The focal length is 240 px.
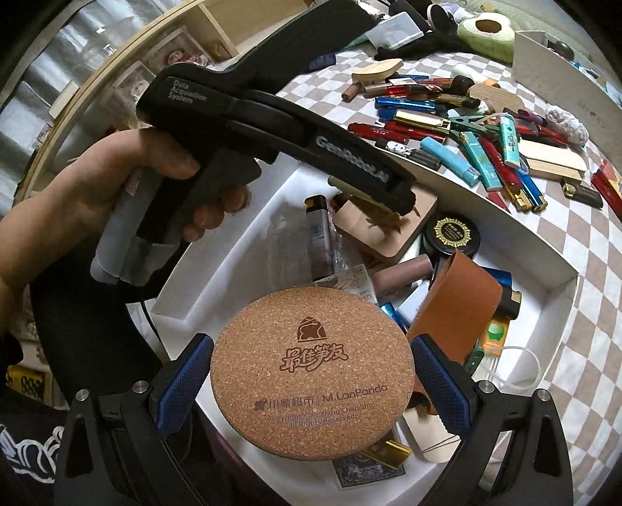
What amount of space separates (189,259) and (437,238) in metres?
0.237

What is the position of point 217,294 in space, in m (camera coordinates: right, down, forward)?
(-0.107, 0.030, 0.253)

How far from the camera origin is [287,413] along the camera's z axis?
0.269 ft

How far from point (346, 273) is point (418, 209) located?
7.7 centimetres

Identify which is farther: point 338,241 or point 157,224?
point 338,241

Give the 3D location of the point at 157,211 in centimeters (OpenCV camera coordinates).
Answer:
(-8.2, -2.9, 10.4)

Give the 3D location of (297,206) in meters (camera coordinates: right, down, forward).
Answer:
(-0.017, -0.065, 0.251)

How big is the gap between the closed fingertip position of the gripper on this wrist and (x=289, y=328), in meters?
0.027

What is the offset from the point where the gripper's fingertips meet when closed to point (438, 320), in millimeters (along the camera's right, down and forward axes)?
(75, -4, 0)

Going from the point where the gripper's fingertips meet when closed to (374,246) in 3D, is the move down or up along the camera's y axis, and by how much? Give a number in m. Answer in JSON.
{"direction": "up", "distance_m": 0.052}

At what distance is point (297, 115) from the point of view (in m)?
0.075

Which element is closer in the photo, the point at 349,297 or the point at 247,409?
the point at 247,409

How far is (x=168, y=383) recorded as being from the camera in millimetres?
68

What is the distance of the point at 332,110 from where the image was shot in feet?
0.997

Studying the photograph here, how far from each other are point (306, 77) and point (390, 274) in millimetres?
435

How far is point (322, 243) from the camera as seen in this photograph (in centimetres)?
19.5

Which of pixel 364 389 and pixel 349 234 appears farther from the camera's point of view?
pixel 349 234

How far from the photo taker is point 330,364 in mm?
95

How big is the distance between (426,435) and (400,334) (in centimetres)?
10.4

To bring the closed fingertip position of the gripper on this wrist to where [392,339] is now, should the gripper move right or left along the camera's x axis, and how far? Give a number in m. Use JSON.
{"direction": "right", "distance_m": 0.034}

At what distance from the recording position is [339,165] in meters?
0.087

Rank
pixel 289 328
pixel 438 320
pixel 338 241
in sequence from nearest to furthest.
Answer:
pixel 289 328
pixel 438 320
pixel 338 241

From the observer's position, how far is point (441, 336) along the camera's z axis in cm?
12.9

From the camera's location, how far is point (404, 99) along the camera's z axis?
0.825ft

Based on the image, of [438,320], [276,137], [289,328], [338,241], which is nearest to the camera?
[276,137]

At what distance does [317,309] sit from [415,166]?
13.9 cm

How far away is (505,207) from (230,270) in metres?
0.296
